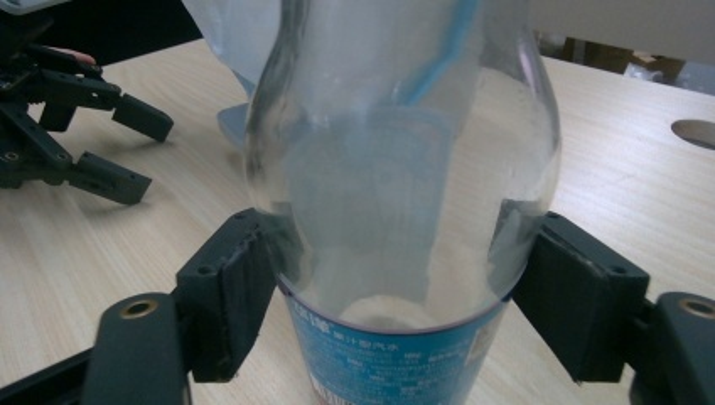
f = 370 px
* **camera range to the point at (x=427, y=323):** 6.9 centimetres
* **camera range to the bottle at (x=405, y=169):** 5.9 centimetres
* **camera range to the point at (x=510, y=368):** 15.8 centimetres
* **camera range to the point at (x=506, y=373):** 15.7 centimetres
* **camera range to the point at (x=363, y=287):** 6.7 centimetres
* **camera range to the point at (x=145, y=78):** 40.7 centimetres
